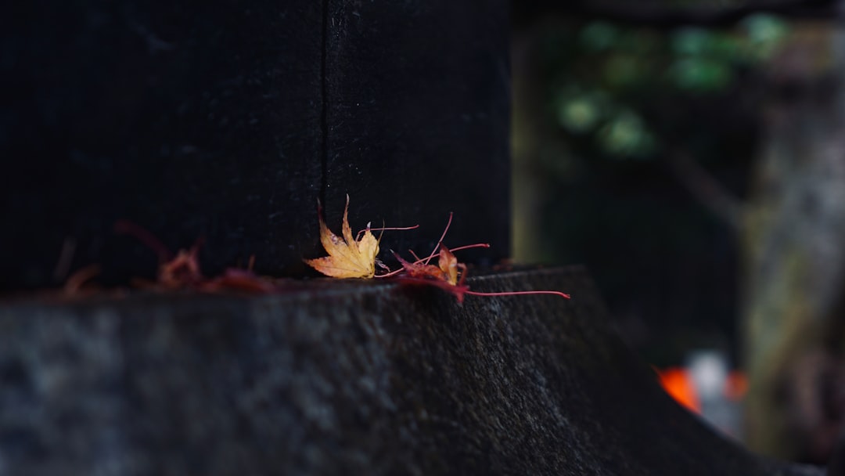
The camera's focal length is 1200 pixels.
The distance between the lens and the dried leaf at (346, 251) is 672 millimetres.
